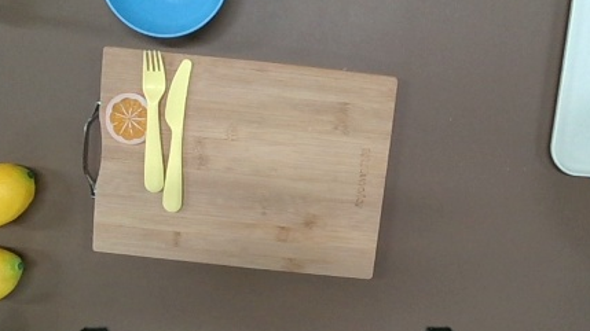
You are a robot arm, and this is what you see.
<question>Planning a pinch grasp on the orange: how wide is it (centimeters)? Digits only.</question>
<answer>4.7</answer>
<question>Give me the range from the camera to the orange. In centimeters, please. Digits only.</question>
<answer>59.5</answer>
